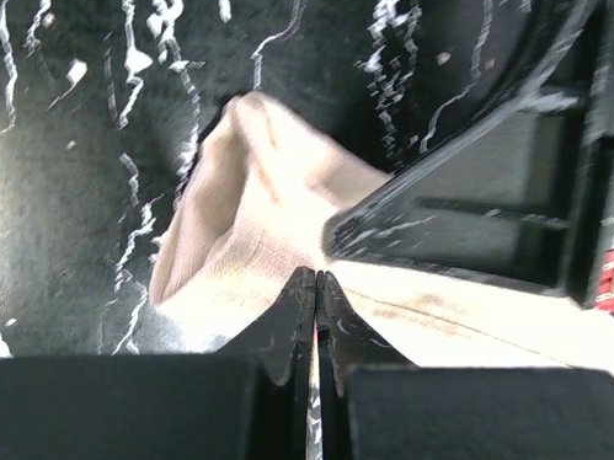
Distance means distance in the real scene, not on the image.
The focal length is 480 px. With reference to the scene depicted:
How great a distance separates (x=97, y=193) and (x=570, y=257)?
16.8 centimetres

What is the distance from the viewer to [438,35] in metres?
0.216

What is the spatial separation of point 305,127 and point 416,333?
108mm

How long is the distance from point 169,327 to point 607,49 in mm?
186

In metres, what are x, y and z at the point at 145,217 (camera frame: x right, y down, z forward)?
(-0.063, -0.005, 0.191)

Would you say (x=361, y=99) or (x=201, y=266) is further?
(x=361, y=99)

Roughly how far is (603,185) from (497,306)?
0.116 m

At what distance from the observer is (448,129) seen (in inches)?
9.03

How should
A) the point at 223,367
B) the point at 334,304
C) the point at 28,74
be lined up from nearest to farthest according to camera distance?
the point at 223,367, the point at 334,304, the point at 28,74

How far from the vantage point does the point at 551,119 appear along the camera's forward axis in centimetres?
14.9

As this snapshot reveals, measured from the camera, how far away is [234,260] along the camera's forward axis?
186 millimetres

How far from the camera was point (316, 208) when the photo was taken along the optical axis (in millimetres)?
192

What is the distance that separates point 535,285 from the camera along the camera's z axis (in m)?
0.155

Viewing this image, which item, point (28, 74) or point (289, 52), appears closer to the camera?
point (28, 74)

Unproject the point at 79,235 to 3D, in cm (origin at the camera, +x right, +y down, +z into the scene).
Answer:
(-8.6, 0.2, 18.5)

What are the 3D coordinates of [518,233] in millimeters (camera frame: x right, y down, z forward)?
(73, 1, 161)

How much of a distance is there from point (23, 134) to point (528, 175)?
0.174 meters

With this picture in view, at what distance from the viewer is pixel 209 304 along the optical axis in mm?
191

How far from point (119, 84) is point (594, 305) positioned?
0.583ft

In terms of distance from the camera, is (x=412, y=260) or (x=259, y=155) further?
(x=259, y=155)

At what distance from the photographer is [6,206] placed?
17.4 cm

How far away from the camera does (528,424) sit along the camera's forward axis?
1.21 inches

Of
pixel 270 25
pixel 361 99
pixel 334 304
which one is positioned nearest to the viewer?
pixel 334 304
